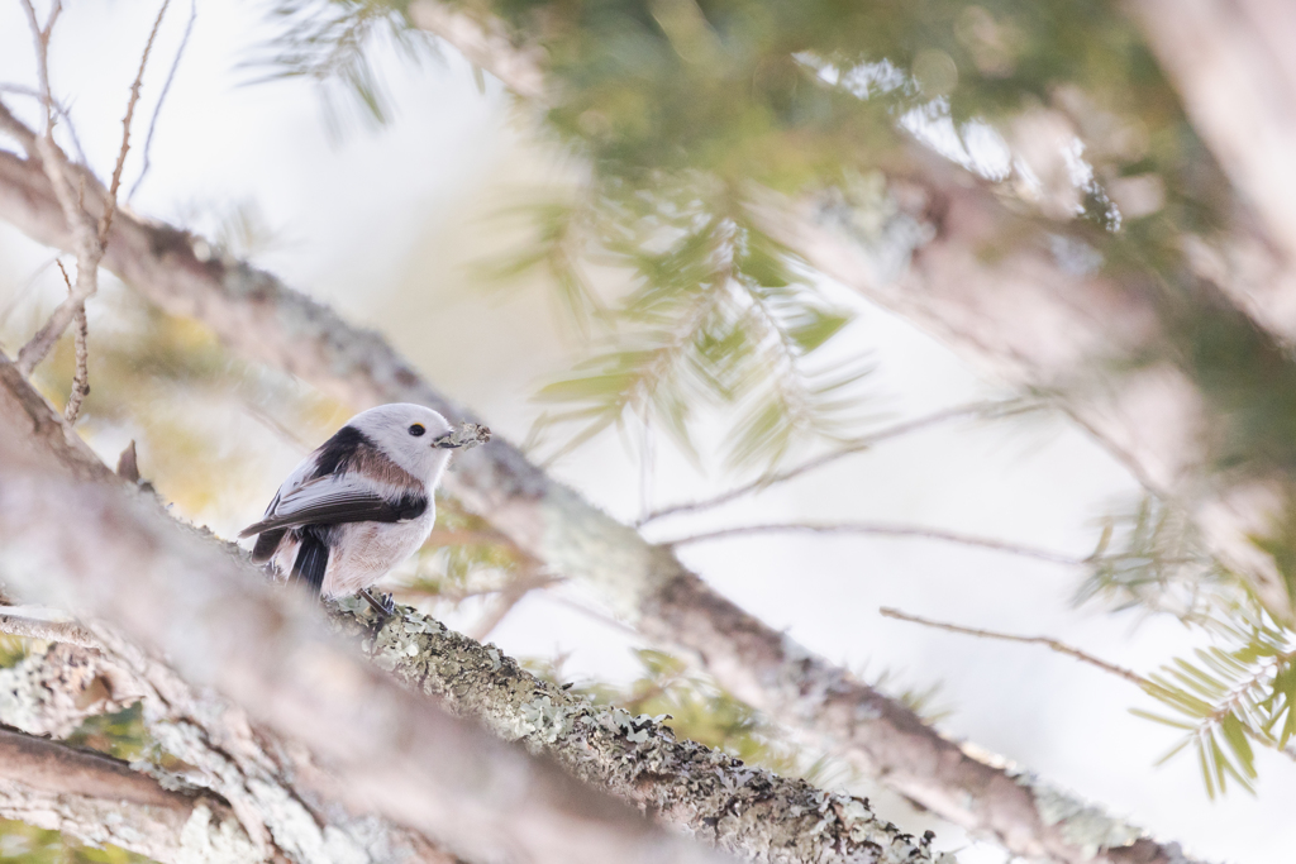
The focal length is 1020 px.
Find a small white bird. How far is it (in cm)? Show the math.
Location: (361, 500)
Edge pixels: (280, 573), (443, 420)
Size in the image = √((443 − 280)² + (573 − 420)²) = 224 px
Physical size ≈ 5.9 cm
Distance from the camera = focal length × physical size / size in the image = 1020 × 5.9 / 224 = 26.9 cm
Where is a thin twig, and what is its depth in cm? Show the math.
Location: (881, 530)
Edge pixels: (663, 542), (1087, 557)
Size in the image = √((1087 − 663)² + (557 − 542)²) = 424 px
Physical size ≈ 13.1 cm
Distance from the camera = focal length × physical size / size in the image = 1020 × 13.1 / 424 = 31.5 cm
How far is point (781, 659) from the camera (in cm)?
33.0
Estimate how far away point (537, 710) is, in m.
0.263
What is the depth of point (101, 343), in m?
0.391
